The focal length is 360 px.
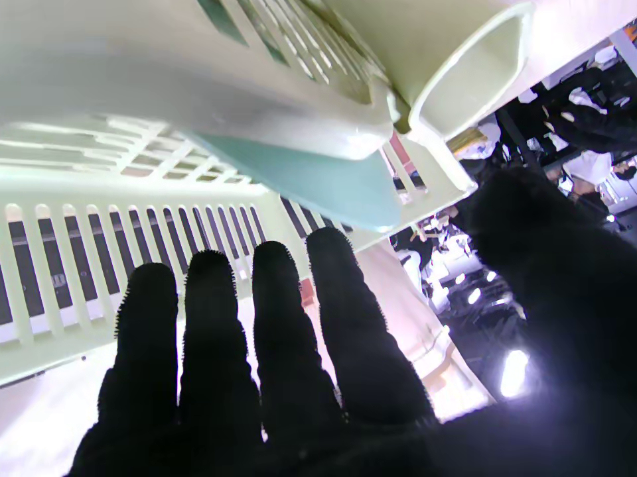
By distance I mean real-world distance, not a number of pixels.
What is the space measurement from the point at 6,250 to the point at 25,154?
7.5 centimetres

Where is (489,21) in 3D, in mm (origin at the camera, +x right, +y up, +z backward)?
(69, 89, -155)

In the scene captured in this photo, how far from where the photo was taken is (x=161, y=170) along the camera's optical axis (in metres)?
0.366

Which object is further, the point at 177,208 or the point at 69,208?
the point at 177,208

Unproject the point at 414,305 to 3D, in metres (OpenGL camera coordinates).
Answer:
(0.293, -0.208, -1.169)

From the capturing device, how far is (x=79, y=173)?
0.308 meters

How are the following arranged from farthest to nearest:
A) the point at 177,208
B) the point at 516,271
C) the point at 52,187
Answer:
the point at 177,208, the point at 52,187, the point at 516,271

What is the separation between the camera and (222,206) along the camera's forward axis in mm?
470

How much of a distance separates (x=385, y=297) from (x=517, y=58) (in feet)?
3.059

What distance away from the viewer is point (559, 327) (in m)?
0.065

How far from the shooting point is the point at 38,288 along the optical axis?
266mm

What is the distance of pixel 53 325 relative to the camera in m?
0.261

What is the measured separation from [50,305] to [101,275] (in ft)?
0.175

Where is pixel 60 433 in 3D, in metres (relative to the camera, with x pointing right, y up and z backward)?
(-0.328, -0.250, -0.428)

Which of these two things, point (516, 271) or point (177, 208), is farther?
point (177, 208)

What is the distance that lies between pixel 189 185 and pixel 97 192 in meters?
0.111

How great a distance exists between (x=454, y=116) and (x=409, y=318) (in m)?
0.924

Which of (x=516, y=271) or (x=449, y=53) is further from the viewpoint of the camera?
(x=449, y=53)

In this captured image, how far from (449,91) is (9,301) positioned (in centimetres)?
34.5

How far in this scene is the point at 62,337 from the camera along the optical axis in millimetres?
263

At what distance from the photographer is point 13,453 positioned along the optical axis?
38.3cm

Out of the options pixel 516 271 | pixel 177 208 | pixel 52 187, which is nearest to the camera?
pixel 516 271

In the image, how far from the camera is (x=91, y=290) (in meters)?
0.299
